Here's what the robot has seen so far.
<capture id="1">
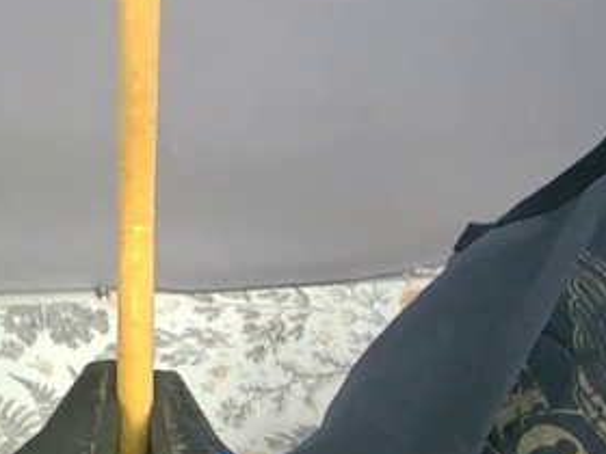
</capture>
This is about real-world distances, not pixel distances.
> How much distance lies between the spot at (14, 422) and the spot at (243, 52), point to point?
Around 11.4 in
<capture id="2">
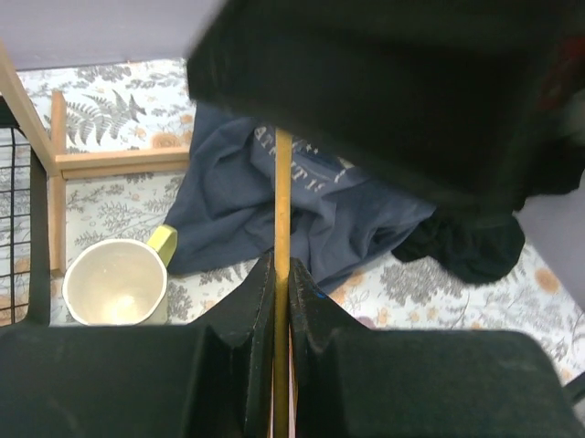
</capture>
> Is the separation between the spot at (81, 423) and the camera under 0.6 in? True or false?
False
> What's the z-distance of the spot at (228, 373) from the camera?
Around 1.9 in
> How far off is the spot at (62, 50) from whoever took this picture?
Around 21.8 in
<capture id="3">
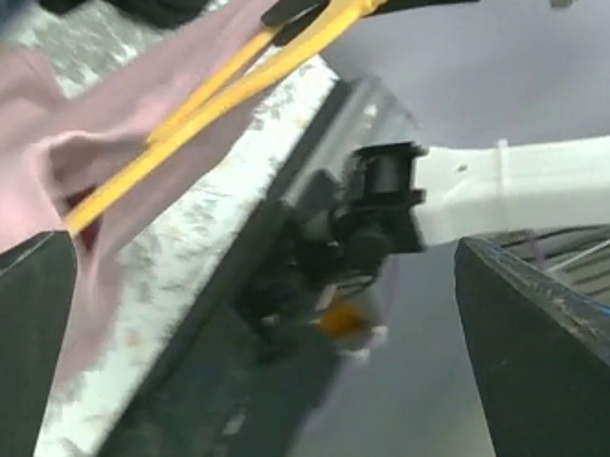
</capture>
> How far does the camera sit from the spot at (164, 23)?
Around 25.3 in
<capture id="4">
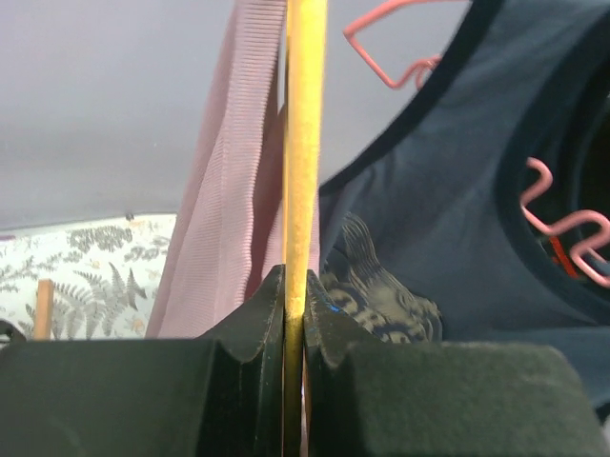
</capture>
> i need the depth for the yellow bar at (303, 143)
Around 3.4 in
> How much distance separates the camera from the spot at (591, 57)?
Around 7.3 in
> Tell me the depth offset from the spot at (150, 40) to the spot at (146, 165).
Around 5.6 in
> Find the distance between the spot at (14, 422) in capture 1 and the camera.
Around 21.6 in
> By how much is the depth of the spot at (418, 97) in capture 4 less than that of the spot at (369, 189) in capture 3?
12.8 in
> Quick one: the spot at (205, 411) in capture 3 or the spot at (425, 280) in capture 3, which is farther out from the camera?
The spot at (425, 280) in capture 3
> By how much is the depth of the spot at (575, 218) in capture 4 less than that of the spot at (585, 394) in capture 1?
7.4 in
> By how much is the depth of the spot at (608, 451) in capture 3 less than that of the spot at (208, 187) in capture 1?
21.1 in
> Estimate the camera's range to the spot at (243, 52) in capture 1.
Around 21.4 in
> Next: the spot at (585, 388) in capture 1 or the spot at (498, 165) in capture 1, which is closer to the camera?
The spot at (585, 388) in capture 1
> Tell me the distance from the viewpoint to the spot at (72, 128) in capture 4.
Around 16.1 in
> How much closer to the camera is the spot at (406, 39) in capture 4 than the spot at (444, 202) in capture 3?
3.5 in
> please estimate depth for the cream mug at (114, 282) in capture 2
Around 12.6 in
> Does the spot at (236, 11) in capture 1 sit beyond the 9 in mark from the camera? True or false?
True
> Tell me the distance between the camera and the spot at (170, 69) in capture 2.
Around 23.7 in
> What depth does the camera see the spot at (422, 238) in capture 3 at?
Around 22.1 in
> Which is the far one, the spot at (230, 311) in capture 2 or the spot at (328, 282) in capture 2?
The spot at (328, 282) in capture 2
